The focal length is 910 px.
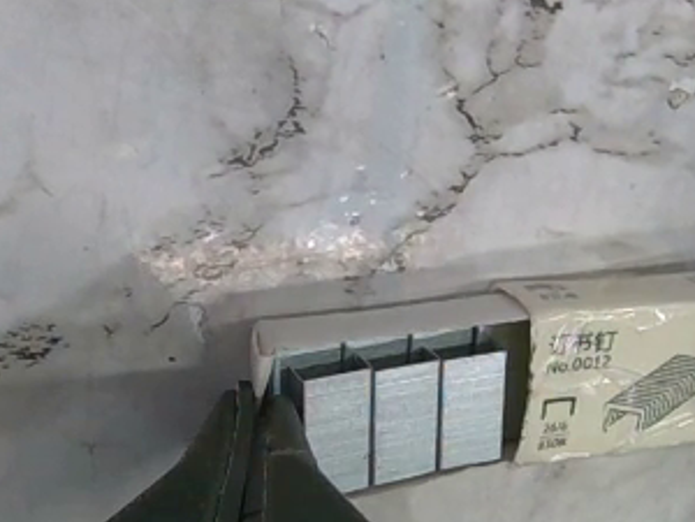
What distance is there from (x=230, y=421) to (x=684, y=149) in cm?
10.9

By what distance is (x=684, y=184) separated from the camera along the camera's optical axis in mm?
185

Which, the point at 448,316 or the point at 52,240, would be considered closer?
the point at 52,240

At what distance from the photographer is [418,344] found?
15.2cm

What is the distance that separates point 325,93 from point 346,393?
48 millimetres

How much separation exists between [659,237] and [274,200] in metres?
0.09

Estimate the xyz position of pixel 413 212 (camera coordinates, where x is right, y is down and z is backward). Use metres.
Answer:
(0.011, -0.008, -0.159)

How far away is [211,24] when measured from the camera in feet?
0.44

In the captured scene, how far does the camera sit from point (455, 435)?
0.16 meters

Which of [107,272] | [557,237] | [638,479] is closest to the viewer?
[107,272]

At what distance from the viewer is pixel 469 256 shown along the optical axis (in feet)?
0.55

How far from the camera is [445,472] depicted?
0.18 metres

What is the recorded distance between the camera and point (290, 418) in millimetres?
128

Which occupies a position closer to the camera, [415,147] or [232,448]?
[232,448]

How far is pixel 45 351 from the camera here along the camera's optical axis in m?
0.14

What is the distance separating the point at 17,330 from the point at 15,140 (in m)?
0.03

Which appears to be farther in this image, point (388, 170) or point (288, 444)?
point (388, 170)

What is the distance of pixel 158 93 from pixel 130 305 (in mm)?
33

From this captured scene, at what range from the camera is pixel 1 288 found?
13.1cm

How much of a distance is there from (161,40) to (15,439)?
65 mm

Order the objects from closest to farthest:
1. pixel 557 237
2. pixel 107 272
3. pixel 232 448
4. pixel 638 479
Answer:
pixel 232 448
pixel 107 272
pixel 557 237
pixel 638 479

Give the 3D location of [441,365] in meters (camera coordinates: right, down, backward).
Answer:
(0.015, 0.017, -0.151)

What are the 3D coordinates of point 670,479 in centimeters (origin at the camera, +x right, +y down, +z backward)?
(7.4, 5.0, -21.1)
